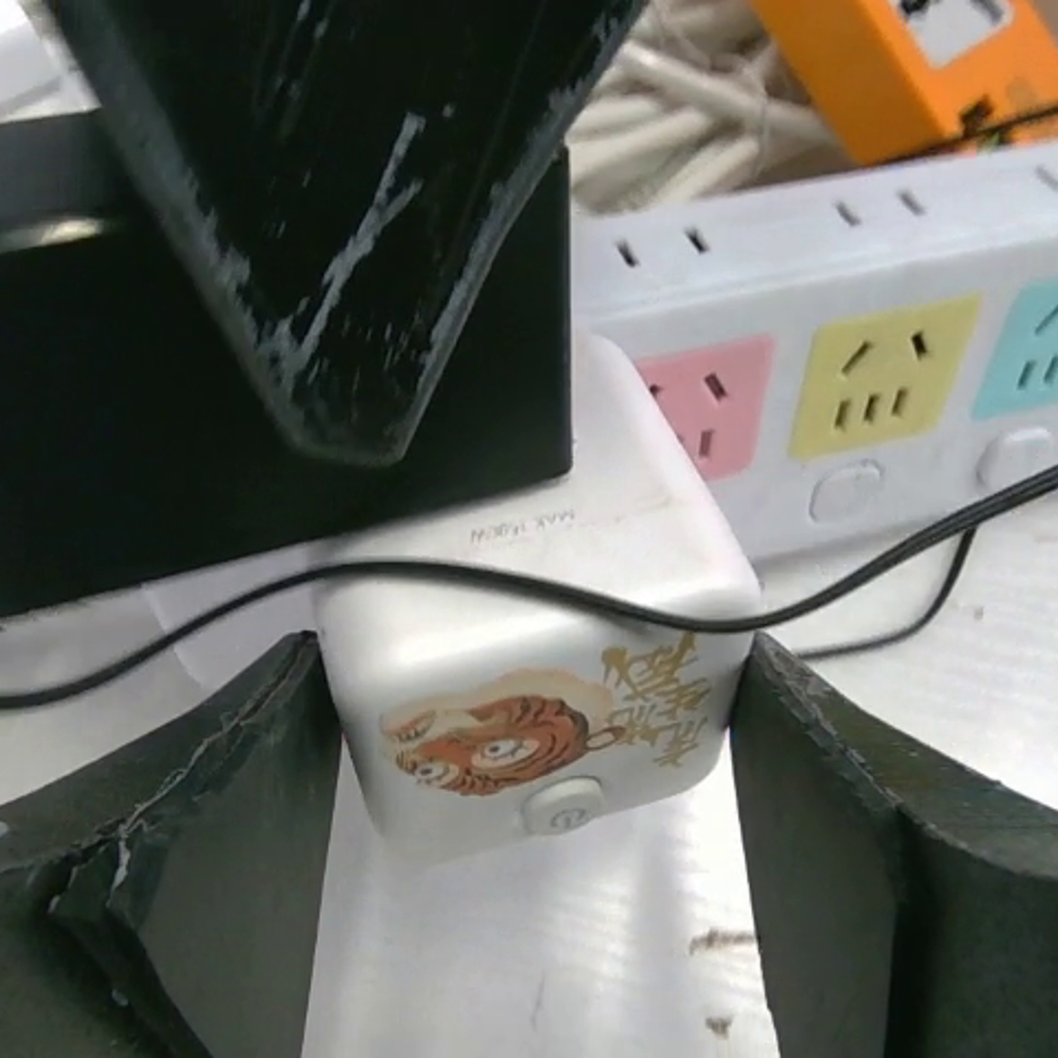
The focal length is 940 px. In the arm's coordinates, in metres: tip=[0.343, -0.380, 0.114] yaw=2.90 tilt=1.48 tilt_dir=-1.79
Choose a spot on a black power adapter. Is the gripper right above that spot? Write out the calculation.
Black power adapter: at (111, 474)
Where the gripper would land: (535, 638)
Gap right in the image: about -0.034 m
Gap up in the image: about -0.005 m (measured in the arm's xy plane; from this camera angle, the point appears above the landing spot)
Image right, in the arm's axes = (cos(yaw), sin(yaw)) = (cos(2.90), sin(2.90)) = (-0.971, 0.239)
Image up, in the arm's axes = (-sin(yaw), cos(yaw)) = (-0.239, -0.971)
Move = gap right * image right + gap up * image up = -0.034 * (-0.971, 0.239) + (-0.005) * (-0.239, -0.971) = (0.034, -0.003) m
New position = tip + move = (0.343, -0.380) + (0.034, -0.003) = (0.377, -0.383) m
Distance to move = sqrt(0.034^2 + (-0.003)^2) = 0.034 m
Lined up (within 0.02 m)? 0.034 >= 0.02, so no
